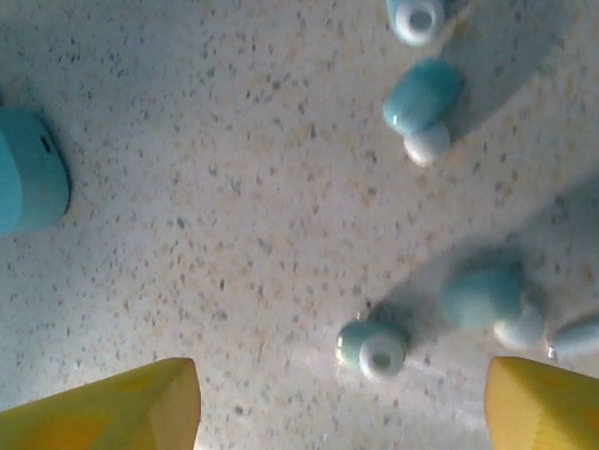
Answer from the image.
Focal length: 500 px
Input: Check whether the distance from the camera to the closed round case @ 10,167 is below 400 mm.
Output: Yes
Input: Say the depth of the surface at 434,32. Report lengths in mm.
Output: Around 116 mm
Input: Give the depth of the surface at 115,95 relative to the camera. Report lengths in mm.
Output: Around 206 mm
